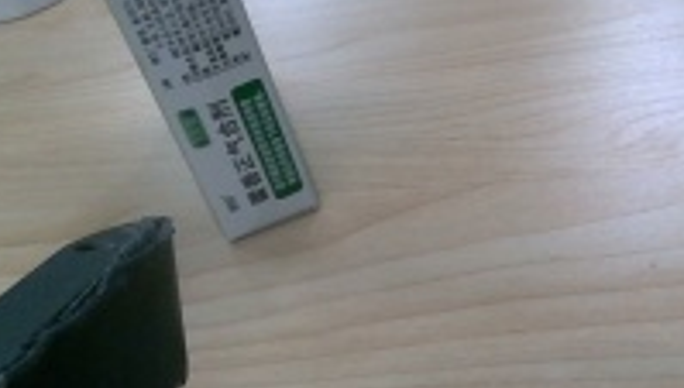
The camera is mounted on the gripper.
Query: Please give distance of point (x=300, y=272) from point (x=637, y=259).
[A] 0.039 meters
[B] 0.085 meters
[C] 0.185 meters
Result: [B]
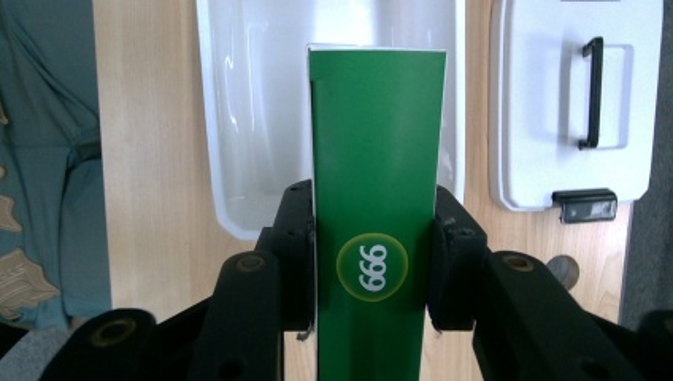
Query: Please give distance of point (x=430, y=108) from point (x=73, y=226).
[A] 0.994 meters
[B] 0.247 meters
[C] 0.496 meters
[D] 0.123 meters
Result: [C]
